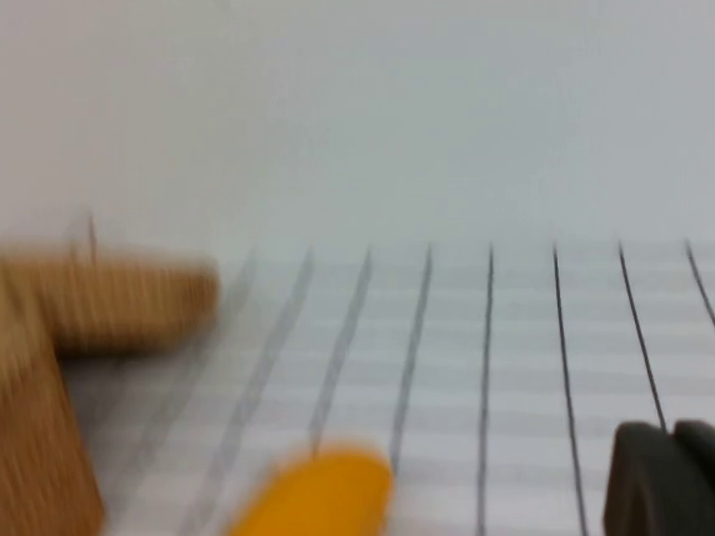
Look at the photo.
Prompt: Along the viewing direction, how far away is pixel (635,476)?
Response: 10.0 cm

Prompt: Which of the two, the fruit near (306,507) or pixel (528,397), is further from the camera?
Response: Pixel (528,397)

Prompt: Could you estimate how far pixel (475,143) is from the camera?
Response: 56.8 cm

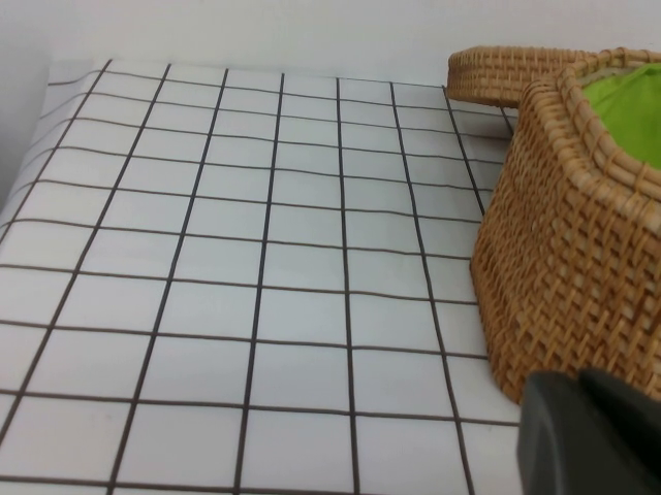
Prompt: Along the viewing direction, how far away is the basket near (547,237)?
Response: 31.7 cm

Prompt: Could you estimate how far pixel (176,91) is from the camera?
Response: 61.1 cm

